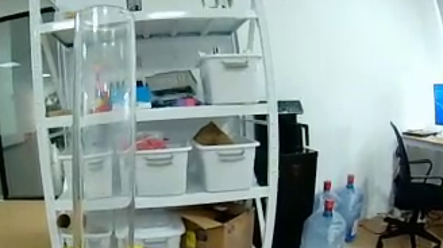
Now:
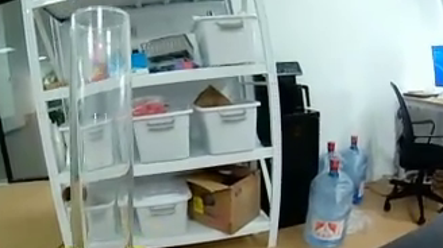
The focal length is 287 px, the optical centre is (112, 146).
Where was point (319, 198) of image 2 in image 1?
[311, 238]
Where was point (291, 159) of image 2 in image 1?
[286, 198]
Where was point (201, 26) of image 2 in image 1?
[207, 63]
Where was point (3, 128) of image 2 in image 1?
[2, 143]
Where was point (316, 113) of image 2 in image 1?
[314, 153]
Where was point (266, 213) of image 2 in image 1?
out of view
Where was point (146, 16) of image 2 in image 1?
[152, 48]
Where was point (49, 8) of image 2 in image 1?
[57, 34]
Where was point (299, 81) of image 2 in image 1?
[299, 120]
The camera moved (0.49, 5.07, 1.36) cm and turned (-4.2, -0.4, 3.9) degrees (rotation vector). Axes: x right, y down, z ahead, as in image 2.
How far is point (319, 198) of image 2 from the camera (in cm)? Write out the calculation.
Match in image 1: (311, 238)
Lens distortion: too large to triangulate
Depth by eye ≈ 119.5 cm
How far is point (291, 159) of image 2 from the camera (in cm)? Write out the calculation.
Match in image 1: (286, 198)
Lens distortion: too large to triangulate
Depth by eye ≈ 139.9 cm
